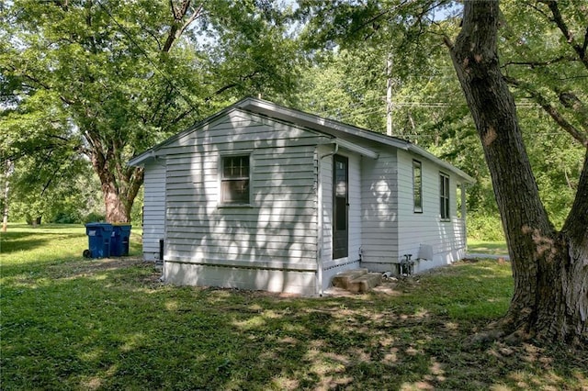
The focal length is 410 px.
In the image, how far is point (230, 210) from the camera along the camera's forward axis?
26.8ft

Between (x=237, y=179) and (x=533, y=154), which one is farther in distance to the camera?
(x=533, y=154)

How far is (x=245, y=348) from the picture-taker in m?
4.38

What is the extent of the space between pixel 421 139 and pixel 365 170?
1932 centimetres

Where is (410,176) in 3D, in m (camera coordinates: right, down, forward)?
(2.80, -0.45, 9.92)

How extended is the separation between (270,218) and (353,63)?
23.8 ft

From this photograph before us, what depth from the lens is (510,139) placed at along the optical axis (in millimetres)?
4250

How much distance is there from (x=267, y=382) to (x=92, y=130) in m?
14.6

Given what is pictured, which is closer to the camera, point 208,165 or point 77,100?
point 208,165

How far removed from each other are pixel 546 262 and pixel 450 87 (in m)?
13.0

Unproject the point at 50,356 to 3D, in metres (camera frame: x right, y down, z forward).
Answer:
(-2.44, 1.61, 4.11)

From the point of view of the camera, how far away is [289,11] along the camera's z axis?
8930mm

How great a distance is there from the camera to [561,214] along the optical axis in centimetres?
2077

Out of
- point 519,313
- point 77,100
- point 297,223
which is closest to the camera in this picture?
point 519,313

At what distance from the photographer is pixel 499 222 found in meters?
23.0

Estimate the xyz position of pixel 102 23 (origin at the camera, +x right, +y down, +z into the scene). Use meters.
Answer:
(-6.96, -6.26, 14.95)

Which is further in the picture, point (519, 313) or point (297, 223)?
point (297, 223)

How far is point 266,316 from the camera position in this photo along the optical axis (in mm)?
5812

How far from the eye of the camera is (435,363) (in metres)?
3.89

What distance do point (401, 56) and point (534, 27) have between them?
389 cm

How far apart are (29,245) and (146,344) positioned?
14.5 m

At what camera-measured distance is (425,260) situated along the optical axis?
34.7 feet

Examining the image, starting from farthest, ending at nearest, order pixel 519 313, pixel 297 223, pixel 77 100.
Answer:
pixel 77 100 > pixel 297 223 > pixel 519 313
